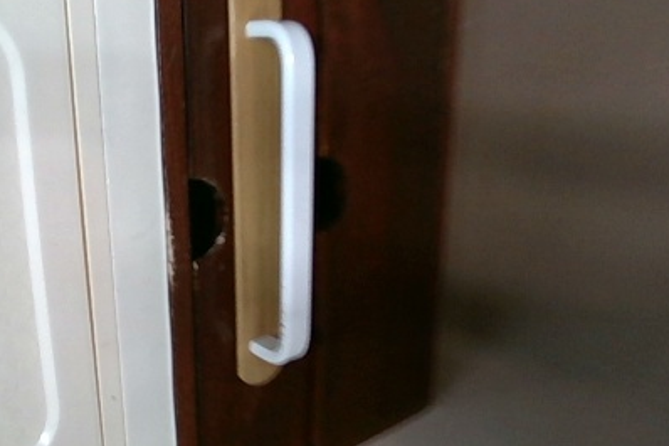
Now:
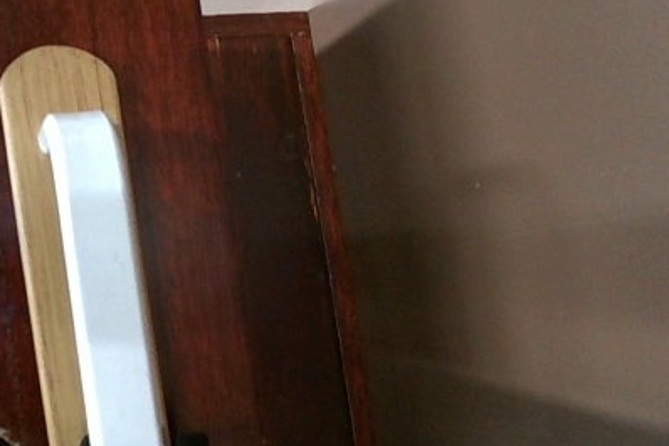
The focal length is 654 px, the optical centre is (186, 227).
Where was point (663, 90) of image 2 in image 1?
out of view
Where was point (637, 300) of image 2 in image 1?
out of view
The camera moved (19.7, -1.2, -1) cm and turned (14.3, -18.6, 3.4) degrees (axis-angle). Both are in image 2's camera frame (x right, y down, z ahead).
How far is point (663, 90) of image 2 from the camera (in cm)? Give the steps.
Match in image 1: out of view, so can't triangulate
Depth by eye: about 16.6 cm
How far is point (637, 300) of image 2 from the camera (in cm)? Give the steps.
Match in image 1: out of view, so can't triangulate
Depth by eye: about 18.2 cm
